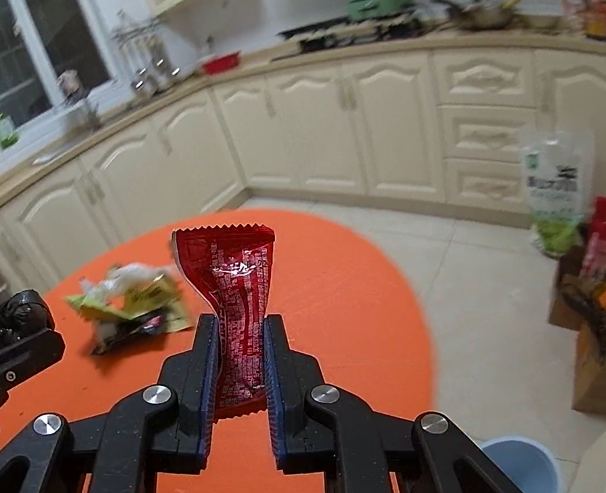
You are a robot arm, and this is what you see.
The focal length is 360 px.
1. The surface at <328, 105> — depth?
A: 1.5 m
B: 1.0 m
C: 2.2 m
A: 1.5 m
2. Which object, the surface at <110, 77> or the surface at <163, 309>, has more distance to the camera?
A: the surface at <163, 309>
B: the surface at <110, 77>
B: the surface at <110, 77>
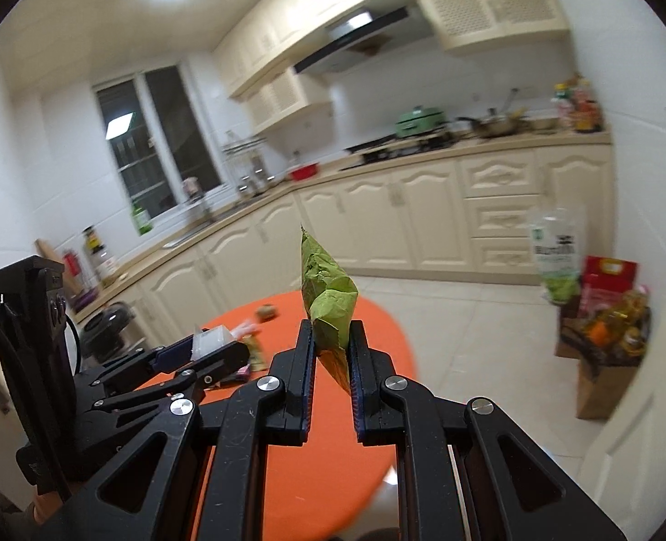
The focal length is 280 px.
3. The surface at <510, 317> — depth?
A: 1.2 m
B: 0.8 m
A: 1.2 m
